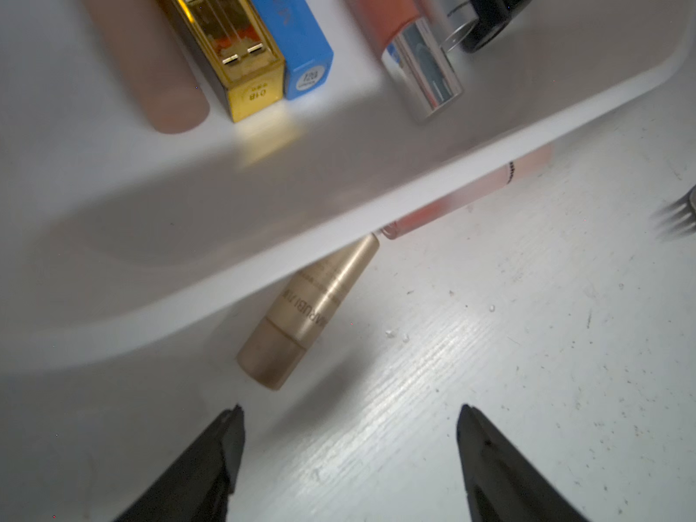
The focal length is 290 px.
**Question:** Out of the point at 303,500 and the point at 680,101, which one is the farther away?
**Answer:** The point at 680,101.

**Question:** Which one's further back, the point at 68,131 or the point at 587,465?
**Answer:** The point at 587,465.

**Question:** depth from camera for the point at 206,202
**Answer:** 112mm.

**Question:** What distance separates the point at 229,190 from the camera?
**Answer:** 115mm.

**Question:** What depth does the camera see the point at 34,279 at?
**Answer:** 98mm.

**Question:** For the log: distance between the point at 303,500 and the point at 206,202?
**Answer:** 116mm.

